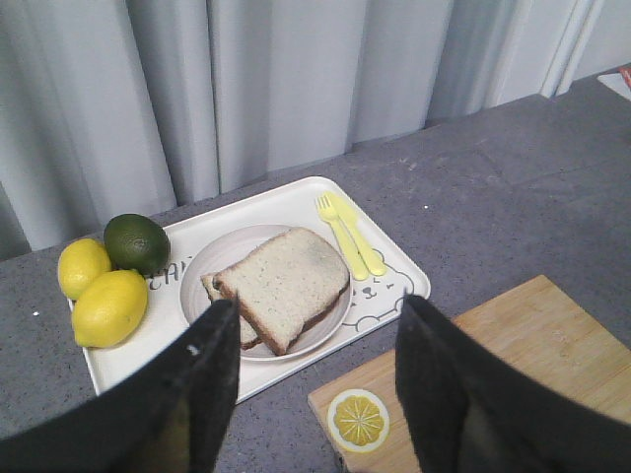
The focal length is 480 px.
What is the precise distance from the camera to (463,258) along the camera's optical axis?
0.63 m

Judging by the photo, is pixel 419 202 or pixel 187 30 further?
pixel 419 202

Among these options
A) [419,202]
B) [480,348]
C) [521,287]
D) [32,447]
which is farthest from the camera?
[419,202]

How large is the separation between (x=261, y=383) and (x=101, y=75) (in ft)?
1.20

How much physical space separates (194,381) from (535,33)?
0.91 metres

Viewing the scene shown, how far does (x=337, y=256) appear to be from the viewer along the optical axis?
1.856 ft

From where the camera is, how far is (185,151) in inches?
25.48

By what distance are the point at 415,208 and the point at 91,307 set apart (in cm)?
43.6

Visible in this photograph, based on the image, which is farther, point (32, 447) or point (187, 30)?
point (187, 30)

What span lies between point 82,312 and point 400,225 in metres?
0.41

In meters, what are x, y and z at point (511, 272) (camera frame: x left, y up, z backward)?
(-0.246, -0.073, -0.614)

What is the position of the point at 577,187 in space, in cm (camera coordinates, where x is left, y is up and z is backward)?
(-39.6, 4.1, -74.1)

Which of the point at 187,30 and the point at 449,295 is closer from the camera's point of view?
the point at 187,30

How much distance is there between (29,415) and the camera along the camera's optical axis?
456 mm

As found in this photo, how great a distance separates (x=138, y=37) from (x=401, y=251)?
39.7 centimetres

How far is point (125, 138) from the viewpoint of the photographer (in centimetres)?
58.1

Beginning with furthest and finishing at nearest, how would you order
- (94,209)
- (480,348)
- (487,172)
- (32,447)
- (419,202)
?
(487,172)
(419,202)
(94,209)
(480,348)
(32,447)

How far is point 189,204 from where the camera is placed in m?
0.69

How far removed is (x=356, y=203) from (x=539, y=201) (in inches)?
10.66

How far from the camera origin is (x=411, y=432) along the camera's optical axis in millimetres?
104

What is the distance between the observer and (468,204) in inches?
27.85

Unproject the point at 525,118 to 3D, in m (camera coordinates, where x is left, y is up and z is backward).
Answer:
(-0.377, 0.173, -0.879)

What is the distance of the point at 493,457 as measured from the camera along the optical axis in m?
0.07
